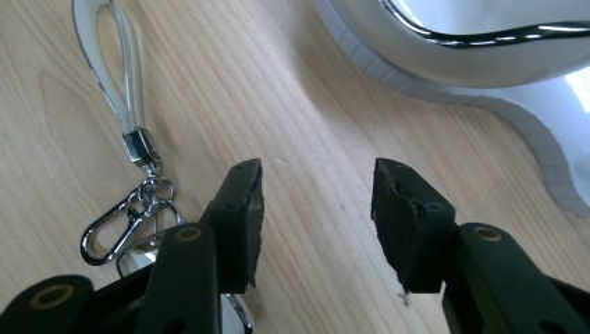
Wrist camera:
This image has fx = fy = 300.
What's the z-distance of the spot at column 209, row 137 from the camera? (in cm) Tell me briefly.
Its depth is about 15.7 cm.
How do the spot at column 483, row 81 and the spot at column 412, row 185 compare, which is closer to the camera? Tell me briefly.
The spot at column 412, row 185 is closer to the camera.
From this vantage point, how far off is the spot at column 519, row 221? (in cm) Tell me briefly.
Looks like 16.8 cm.
